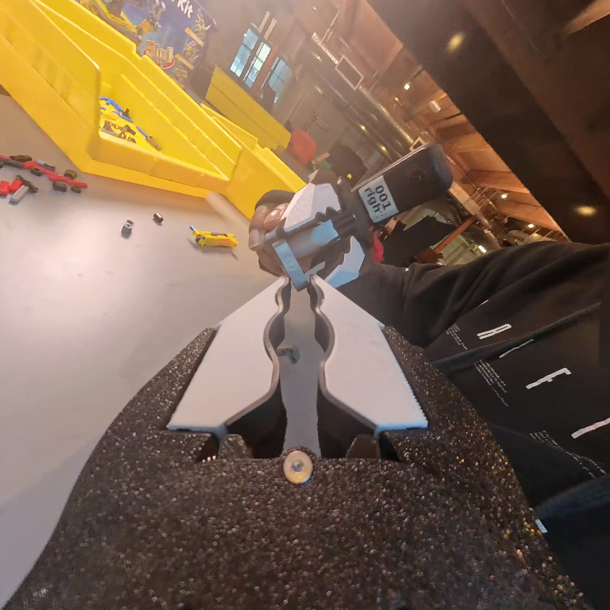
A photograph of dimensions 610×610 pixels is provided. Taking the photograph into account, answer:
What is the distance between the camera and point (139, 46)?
466 millimetres

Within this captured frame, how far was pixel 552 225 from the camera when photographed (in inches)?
181.20

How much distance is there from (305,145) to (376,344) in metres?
3.65

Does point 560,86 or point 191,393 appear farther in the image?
point 560,86

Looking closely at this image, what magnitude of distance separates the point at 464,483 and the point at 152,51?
29.33 inches

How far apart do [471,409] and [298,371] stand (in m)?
0.22

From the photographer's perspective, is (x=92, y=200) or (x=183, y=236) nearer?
(x=92, y=200)

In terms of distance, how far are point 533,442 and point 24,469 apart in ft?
1.02

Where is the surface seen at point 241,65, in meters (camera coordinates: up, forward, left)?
(3.866, 4.128, 1.027)

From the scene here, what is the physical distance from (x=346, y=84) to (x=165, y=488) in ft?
20.27

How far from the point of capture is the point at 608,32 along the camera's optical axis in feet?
7.77

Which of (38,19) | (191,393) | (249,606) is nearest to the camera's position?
(249,606)

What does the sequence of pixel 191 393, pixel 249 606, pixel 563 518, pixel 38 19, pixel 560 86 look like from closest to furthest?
pixel 249 606, pixel 191 393, pixel 563 518, pixel 38 19, pixel 560 86

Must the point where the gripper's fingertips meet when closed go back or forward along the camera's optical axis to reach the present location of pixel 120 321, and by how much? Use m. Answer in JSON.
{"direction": "forward", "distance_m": 0.033}

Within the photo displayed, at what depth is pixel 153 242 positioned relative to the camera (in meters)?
0.27

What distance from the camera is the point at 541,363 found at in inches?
9.21

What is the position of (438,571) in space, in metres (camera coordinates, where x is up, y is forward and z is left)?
(-0.041, 0.040, -0.021)

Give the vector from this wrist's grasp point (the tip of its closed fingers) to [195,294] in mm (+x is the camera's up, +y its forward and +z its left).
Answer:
(-4, 104, 109)

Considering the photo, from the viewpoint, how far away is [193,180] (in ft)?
1.20

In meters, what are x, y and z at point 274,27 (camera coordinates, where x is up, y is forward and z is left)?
(4.455, 4.103, 0.481)

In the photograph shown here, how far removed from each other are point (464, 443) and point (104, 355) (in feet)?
0.64

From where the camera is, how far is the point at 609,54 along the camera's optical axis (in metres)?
2.47

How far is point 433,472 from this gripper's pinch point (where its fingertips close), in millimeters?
113

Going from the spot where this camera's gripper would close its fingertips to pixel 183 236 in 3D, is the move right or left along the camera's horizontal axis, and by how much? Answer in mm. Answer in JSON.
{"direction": "left", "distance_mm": 151}

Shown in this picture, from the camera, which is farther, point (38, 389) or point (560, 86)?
point (560, 86)

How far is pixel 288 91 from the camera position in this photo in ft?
14.84

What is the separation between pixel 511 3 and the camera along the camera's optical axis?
249.4cm
